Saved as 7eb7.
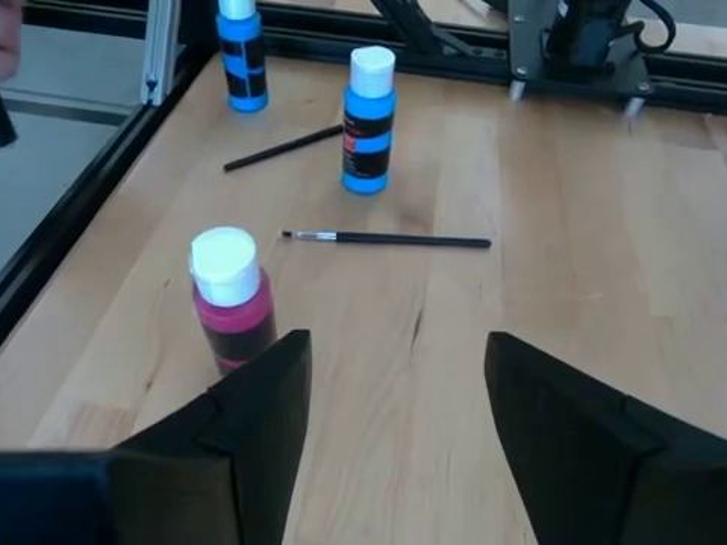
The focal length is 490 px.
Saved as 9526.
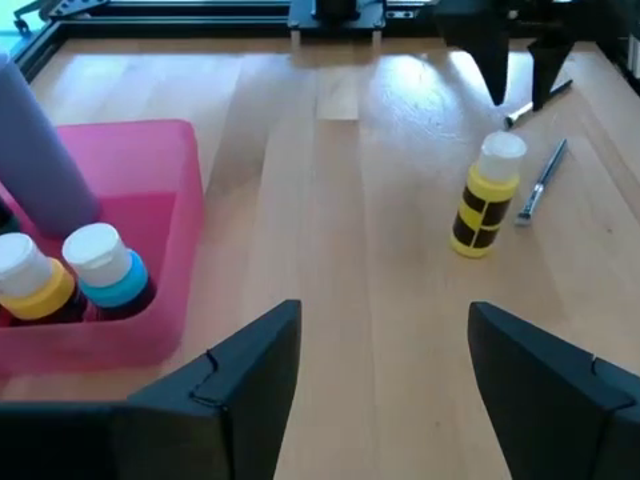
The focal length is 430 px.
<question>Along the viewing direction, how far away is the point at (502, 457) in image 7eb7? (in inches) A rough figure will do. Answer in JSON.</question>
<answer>{"answer_in": 10}</answer>
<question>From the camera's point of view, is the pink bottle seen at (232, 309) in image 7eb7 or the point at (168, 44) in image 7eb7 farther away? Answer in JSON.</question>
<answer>{"answer": "point at (168, 44) in image 7eb7"}</answer>
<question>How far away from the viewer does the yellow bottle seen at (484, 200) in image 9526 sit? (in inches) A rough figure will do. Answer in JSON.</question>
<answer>{"answer_in": 11}</answer>
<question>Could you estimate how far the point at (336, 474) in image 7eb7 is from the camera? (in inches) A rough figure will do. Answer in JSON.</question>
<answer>{"answer_in": 9}</answer>
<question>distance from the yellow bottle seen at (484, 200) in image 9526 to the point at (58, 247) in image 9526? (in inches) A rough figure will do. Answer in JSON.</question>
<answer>{"answer_in": 13}</answer>
